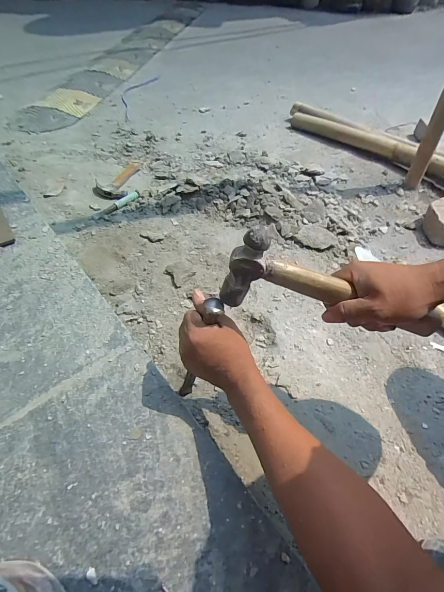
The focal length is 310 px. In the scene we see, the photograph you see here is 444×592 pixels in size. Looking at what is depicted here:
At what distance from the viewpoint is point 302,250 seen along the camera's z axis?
819 mm

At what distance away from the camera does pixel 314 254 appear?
82.2 centimetres

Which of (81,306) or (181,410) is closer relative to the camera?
(181,410)

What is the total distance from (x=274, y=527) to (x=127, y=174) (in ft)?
3.361

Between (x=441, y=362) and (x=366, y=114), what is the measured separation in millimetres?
1462

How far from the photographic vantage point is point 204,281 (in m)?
0.716

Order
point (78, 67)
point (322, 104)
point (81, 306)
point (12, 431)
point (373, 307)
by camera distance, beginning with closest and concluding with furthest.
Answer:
point (373, 307) → point (12, 431) → point (81, 306) → point (322, 104) → point (78, 67)

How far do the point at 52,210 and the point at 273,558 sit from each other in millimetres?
953

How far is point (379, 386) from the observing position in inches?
22.00

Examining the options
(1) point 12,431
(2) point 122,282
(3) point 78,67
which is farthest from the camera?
(3) point 78,67

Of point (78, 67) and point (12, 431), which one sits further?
point (78, 67)

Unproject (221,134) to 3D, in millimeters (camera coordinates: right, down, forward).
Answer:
(-1, -727, 1402)

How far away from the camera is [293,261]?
782 mm

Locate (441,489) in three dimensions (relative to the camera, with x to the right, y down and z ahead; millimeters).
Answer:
(317, 279, 450)

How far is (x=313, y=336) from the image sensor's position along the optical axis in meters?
0.607

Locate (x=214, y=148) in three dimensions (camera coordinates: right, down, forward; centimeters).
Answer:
(-3.2, -62.7, 132.2)

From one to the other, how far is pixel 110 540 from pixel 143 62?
270.7 centimetres

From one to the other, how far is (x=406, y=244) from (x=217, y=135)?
92.4cm

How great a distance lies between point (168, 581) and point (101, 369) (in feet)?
0.881

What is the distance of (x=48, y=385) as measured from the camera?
453 millimetres

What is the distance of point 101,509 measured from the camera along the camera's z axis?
0.360 metres

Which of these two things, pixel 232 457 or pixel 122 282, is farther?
pixel 122 282

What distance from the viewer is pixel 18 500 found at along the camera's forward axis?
1.199 ft
